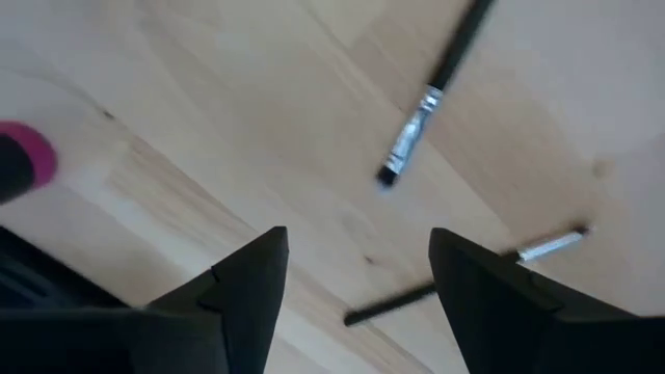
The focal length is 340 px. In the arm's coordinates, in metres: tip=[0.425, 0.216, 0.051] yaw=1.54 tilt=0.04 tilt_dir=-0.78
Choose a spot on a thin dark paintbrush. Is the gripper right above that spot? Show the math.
Thin dark paintbrush: at (417, 293)
Going straight down, the gripper lands at: (356, 175)
Offset right in the picture ≈ 0.036 m
Offset up in the picture ≈ -0.070 m
Picture right, in the arm's axes = (cos(yaw), sin(yaw)) = (cos(1.54), sin(1.54)) = (0.031, 1.000)
Picture up, in the arm's axes = (-sin(yaw), cos(yaw)) = (-1.000, 0.031)
Move = offset right × picture right + offset up × picture up = 0.036 × (0.031, 1.000) + (-0.070) × (-1.000, 0.031) = (0.071, 0.034) m
Target = tip + move = (0.425, 0.216) + (0.071, 0.034) = (0.496, 0.250) m
Length of the move = √(0.071² + 0.034²) = 0.079 m
Lined up (within 0.02 m)? 0.079 ≥ 0.02, so no
